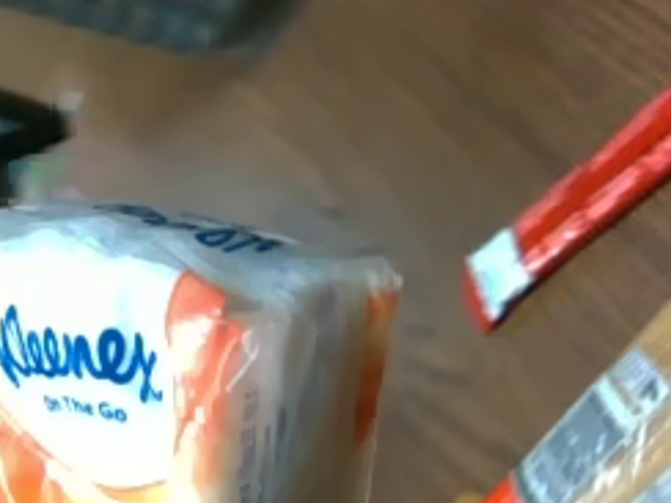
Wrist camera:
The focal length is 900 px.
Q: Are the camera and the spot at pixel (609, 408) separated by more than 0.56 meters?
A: no
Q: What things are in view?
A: A Kleenex tissue pack, a thin red packet with a pale end, part of a clear-wrapped package, and some dark objects at the edges are on a brown surface.
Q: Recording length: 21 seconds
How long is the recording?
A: 21 seconds
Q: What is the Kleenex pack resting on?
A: A brown wood-grain surface
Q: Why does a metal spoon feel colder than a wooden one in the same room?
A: Metal conducts heat away from your hand faster than wood does.
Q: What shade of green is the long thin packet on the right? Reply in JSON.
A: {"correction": "The long thin packet on the right is not green", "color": "red"}
